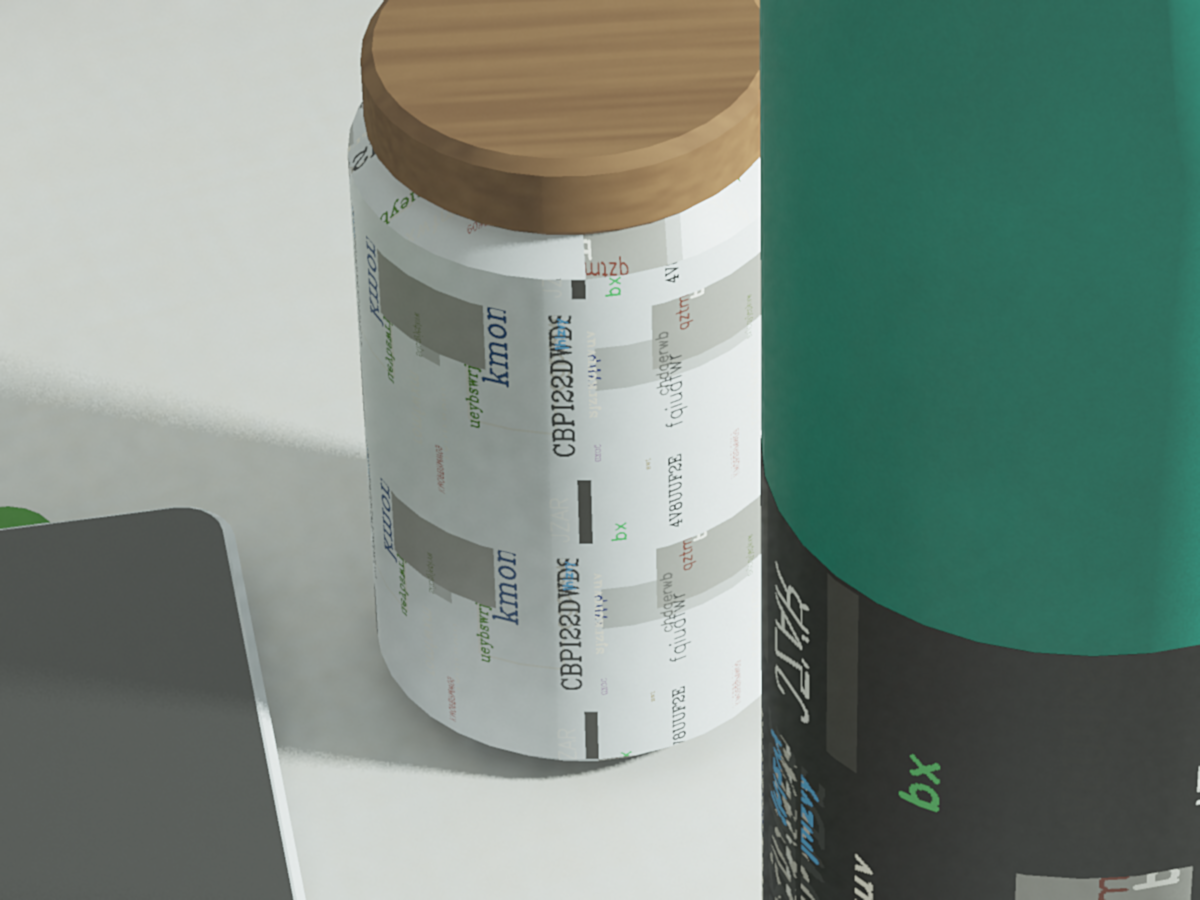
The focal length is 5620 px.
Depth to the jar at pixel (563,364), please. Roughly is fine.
About 0.89 metres.
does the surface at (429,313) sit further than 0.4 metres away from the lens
Yes.
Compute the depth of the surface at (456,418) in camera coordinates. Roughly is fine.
About 0.90 metres.
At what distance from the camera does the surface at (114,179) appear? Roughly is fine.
About 1.08 metres.
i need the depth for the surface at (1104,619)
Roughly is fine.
About 0.73 metres.
